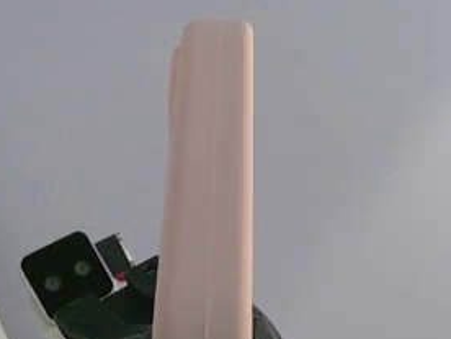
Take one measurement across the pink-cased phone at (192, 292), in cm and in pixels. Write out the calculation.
True span ≈ 1.2 cm
Endpoints: (156, 292), (253, 294)
Apparent span = √((253 − 156)² + (294 − 292)²) = 97 px
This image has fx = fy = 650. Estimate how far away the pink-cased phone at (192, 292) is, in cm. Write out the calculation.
Depth = focal length × true span / apparent span = 650 × 1.2 / 97 = 8.0 cm
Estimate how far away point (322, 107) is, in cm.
80.1
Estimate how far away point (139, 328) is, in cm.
29.1
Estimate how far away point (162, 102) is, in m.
0.787
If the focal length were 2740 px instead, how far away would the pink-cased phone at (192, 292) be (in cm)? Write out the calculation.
Depth = focal length × true span / apparent span = 2740 × 1.2 / 97 = 33.9 cm
